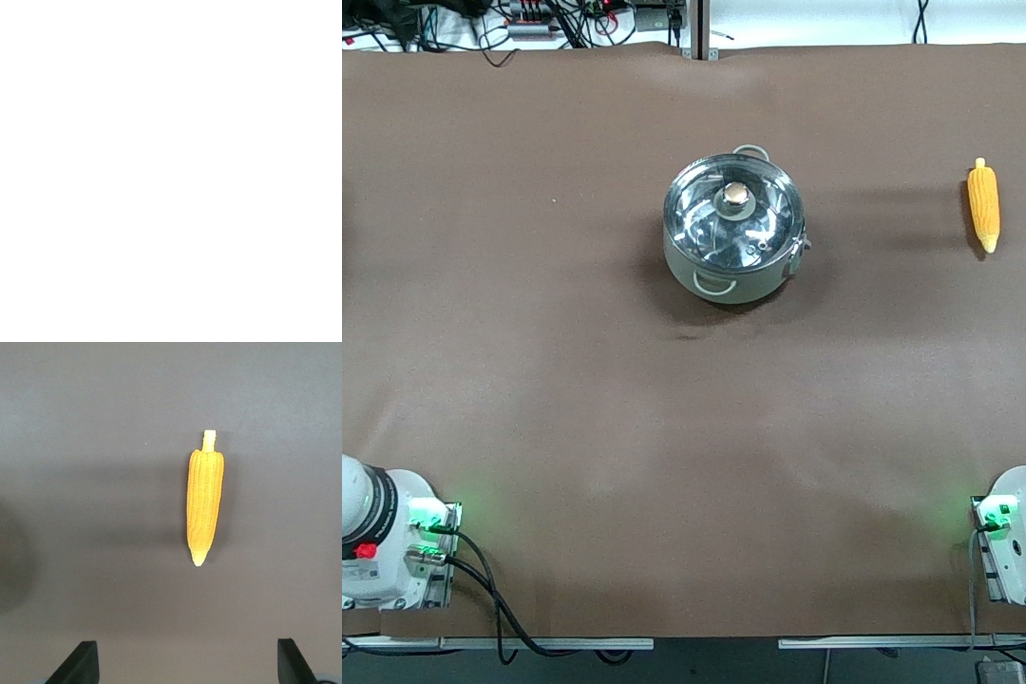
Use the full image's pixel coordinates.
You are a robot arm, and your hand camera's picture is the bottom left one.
> wrist view, how much up or down to line the jaws with the corn at (205, 500)? Answer in cm. Use a full sentence.
The up/down move of the end effector in its own frame that lines it up with the corn at (205, 500) is 7.4 centimetres up.
> distance left right from fingers to the corn at (205, 500)? Answer in cm. Use a full sentence.
Relative to the jaws, the side-to-side position of the corn at (205, 500) is 0.8 centimetres right.
> Looking down the gripper's axis, how far ahead of the tips is the corn at (205, 500)? Answer in cm. Use a full sentence.
Measured along the approach axis, the fingertips are short of the corn at (205, 500) by 28.8 centimetres.
